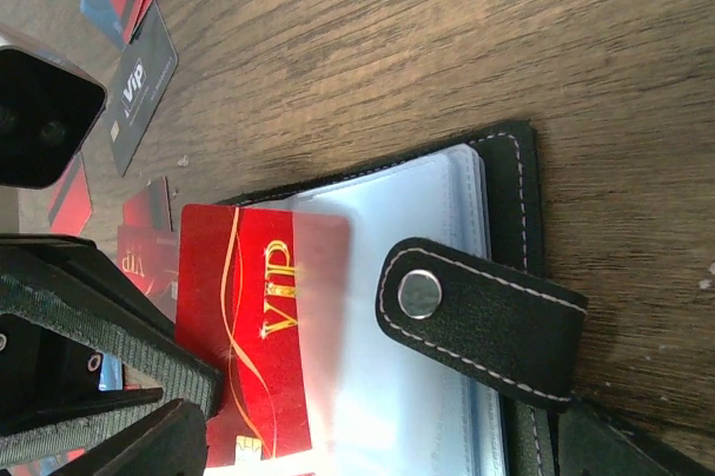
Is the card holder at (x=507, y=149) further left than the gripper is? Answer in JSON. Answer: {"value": false}
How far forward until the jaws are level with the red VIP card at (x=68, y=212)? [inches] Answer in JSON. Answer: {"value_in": 9.1}
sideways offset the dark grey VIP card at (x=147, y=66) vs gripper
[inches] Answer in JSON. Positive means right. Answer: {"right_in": -4.7}
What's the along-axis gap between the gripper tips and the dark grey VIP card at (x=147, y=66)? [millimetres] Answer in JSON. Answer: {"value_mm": 179}
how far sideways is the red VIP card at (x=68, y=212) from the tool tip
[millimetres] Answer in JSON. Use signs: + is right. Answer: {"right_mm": -222}
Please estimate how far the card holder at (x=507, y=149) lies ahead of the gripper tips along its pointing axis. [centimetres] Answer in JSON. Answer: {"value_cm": 3.2}
